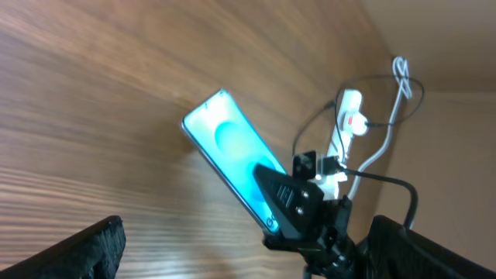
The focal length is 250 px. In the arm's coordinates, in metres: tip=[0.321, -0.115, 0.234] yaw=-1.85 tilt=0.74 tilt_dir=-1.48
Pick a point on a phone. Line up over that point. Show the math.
Phone: at (218, 128)
Going straight down, the gripper lands at: (103, 133)
Error right in the picture ≈ 0.077 m
Error up in the picture ≈ 0.013 m
Picture right, in the arm's axes = (cos(yaw), sin(yaw)) = (cos(-1.85), sin(-1.85)) = (-0.276, -0.961)
Picture up, in the arm's axes = (-sin(yaw), cos(yaw)) = (0.961, -0.276)
Move = error right × picture right + error up × picture up = 0.077 × (-0.276, -0.961) + 0.013 × (0.961, -0.276) = (-0.009, -0.078) m
Target = tip + move = (0.321, -0.115) + (-0.009, -0.078) = (0.312, -0.193) m
Distance to move = √((-0.009)² + (-0.078)²) = 0.079 m
Lined up to begin with (within 0.02 m)? 0.079 ≥ 0.02, so no
